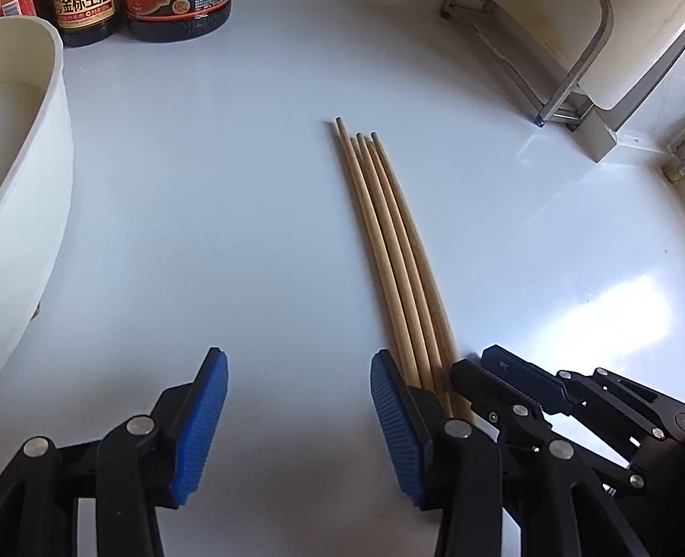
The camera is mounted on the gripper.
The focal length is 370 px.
Not the pixel distance, the real one: how far is point (298, 446) from the counter at pixel (205, 199)? (Unit: inches) Number only. 5.4
If you measured from the camera, would point (411, 29) or the counter at pixel (205, 199) be closer? counter at pixel (205, 199)
Is point (311, 317) at less than 10 in from the camera? (yes/no) yes
Based on this photo, what's the distance between point (258, 273) and point (528, 370)? (Unit: inches) Number only. 5.7
Please tell me the depth of point (298, 446) as seen from the camera. (Unit: inches) Number only. 6.0
For this image, determine the depth of point (258, 273). (Unit: inches) Number only. 7.1
